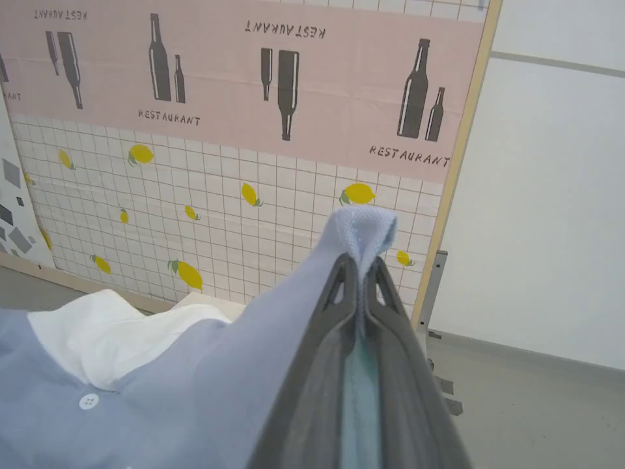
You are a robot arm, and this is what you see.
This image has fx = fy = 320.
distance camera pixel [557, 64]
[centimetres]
The camera is 62.7cm from pixel [557, 64].
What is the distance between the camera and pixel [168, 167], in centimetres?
Maybe 85.1cm.
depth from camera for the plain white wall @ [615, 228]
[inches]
Around 27.8in.
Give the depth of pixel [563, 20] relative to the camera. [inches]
It's roughly 23.3in from the lens.
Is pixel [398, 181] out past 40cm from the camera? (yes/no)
Yes.
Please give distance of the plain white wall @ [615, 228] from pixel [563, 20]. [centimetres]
50.7cm
